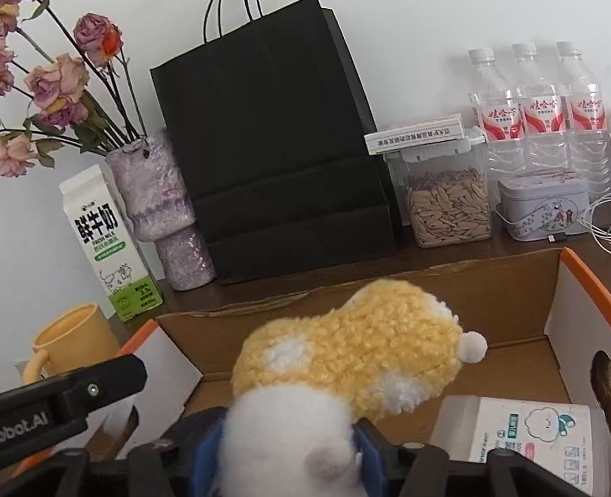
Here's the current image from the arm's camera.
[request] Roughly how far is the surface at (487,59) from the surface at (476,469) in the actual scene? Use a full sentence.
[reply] The segment joining the surface at (487,59) and the surface at (476,469) has a length of 511 mm.
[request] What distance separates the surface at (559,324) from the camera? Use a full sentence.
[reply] The z-distance from the camera to the surface at (559,324) is 230 mm.
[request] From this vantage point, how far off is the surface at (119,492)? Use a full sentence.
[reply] The surface at (119,492) appears at a camera distance of 73 mm.
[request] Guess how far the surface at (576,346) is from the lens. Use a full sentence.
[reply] The surface at (576,346) has a depth from the camera of 199 mm.
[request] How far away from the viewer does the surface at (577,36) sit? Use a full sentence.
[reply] Along the camera's viewing axis, the surface at (577,36) is 413 mm out.
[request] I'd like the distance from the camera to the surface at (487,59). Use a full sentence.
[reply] As far as I can tell, the surface at (487,59) is 448 mm from the camera.
